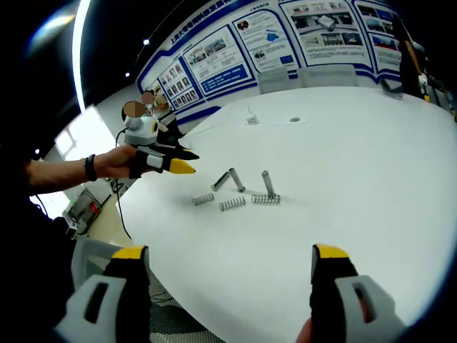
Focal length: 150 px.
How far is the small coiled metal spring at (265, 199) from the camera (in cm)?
27.9
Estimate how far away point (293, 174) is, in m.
0.285
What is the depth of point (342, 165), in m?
0.242
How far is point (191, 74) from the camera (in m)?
2.387
